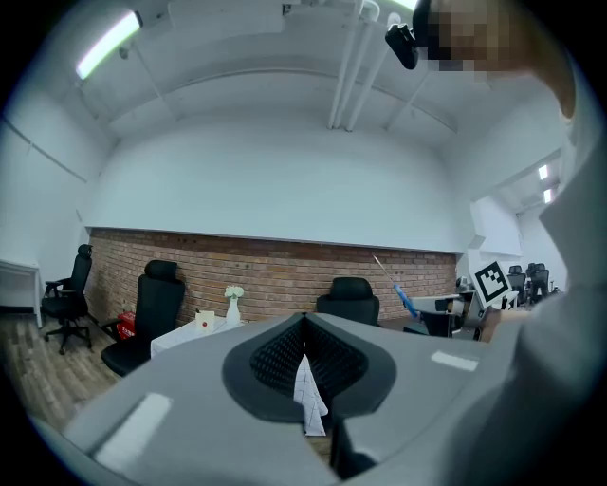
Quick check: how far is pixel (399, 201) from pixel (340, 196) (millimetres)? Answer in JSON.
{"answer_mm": 652}

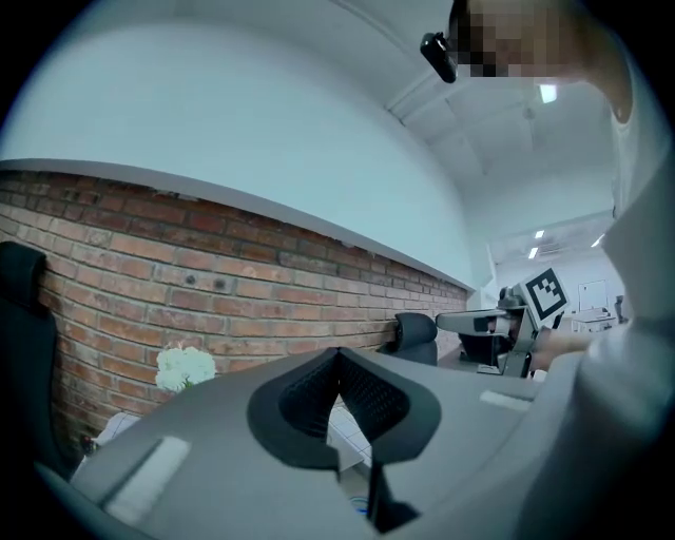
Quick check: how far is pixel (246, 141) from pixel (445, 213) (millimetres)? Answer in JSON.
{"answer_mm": 1518}

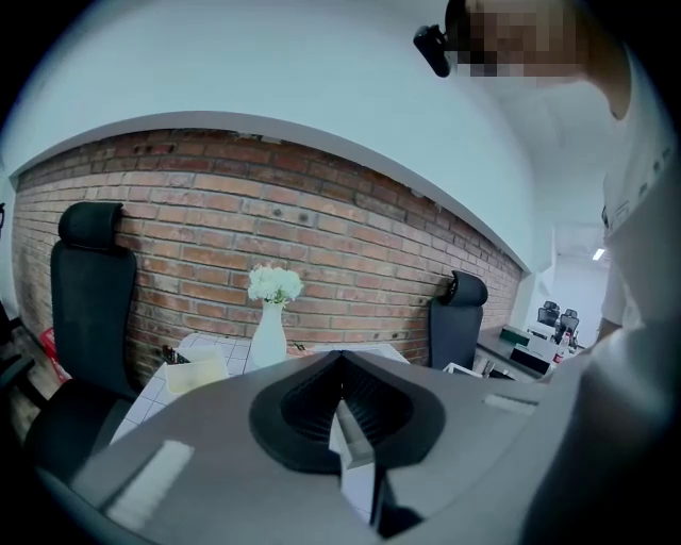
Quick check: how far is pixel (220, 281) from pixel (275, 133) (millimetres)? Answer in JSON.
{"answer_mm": 480}

